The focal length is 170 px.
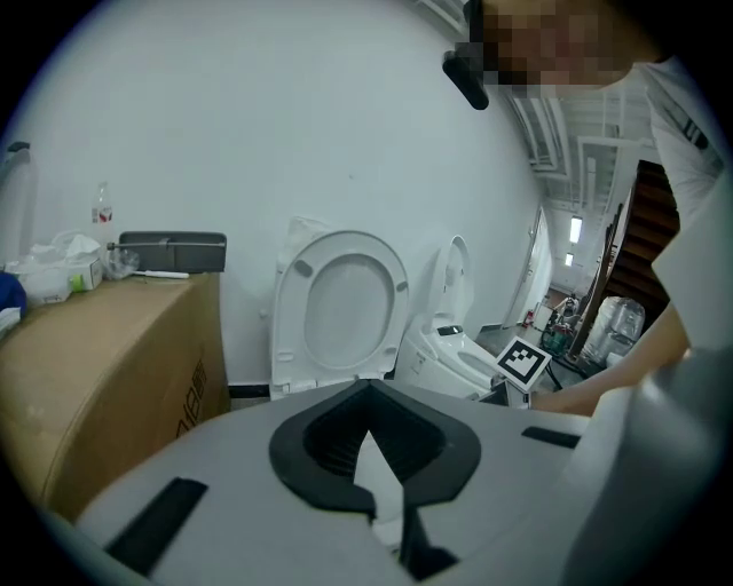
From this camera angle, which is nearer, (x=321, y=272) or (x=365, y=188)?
(x=321, y=272)

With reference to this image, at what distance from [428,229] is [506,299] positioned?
1832 mm

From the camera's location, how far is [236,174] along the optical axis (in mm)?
406

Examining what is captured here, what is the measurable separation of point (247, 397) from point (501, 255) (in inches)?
85.32

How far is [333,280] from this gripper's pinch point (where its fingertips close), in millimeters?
303

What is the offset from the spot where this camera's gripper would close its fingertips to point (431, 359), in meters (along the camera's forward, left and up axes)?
(0.651, -0.298, -0.258)

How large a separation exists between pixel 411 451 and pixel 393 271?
414mm

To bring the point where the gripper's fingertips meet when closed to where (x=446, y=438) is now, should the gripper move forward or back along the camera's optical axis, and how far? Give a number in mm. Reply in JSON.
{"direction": "back", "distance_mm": 63}

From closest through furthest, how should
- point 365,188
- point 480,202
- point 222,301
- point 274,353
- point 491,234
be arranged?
point 274,353, point 222,301, point 365,188, point 480,202, point 491,234

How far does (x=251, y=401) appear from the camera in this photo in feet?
2.13

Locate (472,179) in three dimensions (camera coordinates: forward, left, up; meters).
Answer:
(0.886, -0.679, 0.737)

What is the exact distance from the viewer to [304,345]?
1.200 ft

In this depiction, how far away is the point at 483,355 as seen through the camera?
0.85 meters

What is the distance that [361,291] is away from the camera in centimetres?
43.0

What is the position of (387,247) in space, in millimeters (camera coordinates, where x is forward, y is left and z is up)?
(429, -54, 118)

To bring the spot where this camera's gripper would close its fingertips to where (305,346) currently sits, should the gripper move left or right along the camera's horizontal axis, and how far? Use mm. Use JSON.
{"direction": "left", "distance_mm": 144}

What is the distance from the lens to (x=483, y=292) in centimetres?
141.7

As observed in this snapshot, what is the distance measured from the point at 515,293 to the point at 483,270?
1.35 meters

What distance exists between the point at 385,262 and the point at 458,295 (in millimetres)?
793

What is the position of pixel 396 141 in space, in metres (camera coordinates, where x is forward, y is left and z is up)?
(0.605, -0.133, 0.668)

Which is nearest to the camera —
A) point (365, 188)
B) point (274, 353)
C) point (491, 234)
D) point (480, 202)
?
point (274, 353)

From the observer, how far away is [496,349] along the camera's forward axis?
1.51 m

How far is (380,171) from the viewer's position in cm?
62.7

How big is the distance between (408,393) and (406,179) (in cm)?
84.8

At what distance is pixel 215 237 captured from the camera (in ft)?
1.14

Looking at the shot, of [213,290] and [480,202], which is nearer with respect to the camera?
[213,290]

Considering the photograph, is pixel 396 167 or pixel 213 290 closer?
pixel 213 290
